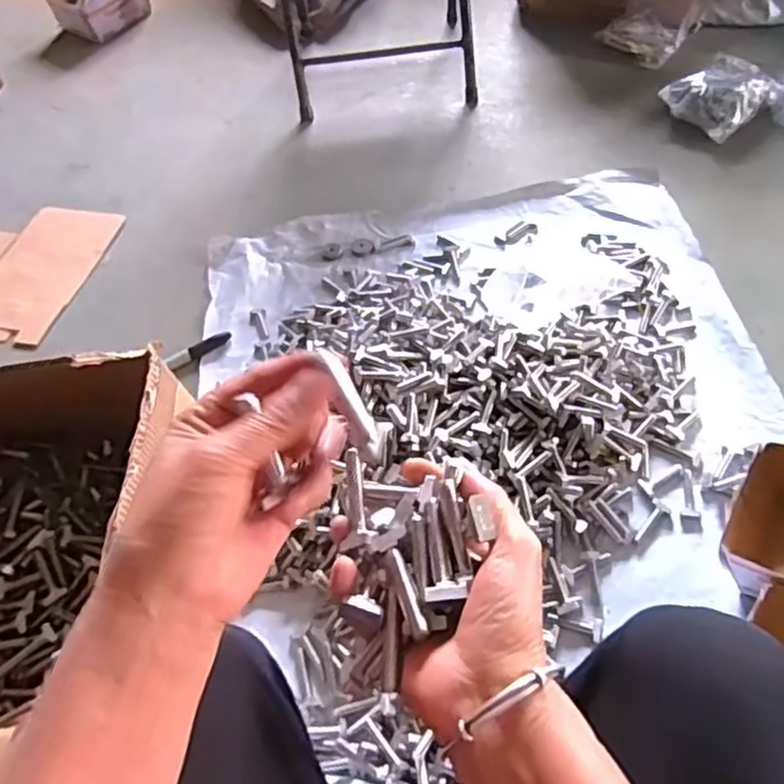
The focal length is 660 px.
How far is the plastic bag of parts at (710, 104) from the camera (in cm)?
111.1
